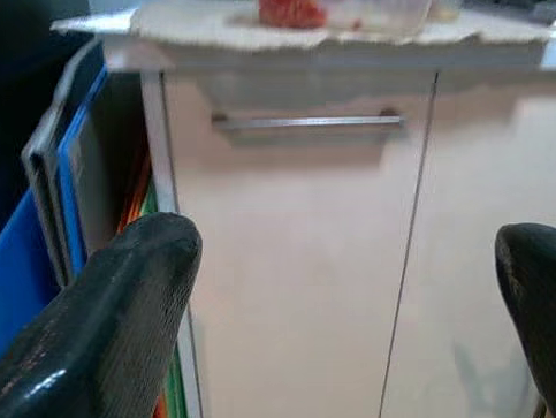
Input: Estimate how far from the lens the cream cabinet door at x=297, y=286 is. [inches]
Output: 25.0 inches
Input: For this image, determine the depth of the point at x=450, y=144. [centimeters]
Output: 55.4 centimeters
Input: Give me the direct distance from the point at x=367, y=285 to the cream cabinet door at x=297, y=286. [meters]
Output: 0.099 meters
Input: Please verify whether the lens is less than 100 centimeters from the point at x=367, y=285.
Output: Yes
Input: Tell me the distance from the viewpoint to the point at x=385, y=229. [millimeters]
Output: 607 millimeters
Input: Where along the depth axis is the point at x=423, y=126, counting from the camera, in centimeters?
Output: 53.6 centimeters
